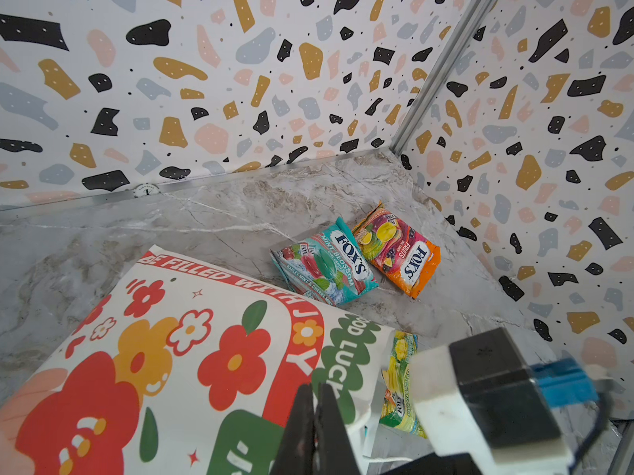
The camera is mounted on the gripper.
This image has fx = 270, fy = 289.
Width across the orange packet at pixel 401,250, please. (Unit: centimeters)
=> Approximately 16.0 cm
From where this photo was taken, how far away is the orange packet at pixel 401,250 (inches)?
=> Approximately 19.5 in
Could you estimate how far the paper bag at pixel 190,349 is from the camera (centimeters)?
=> Approximately 17.1 cm
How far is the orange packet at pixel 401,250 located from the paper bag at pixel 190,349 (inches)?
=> Approximately 15.9 in
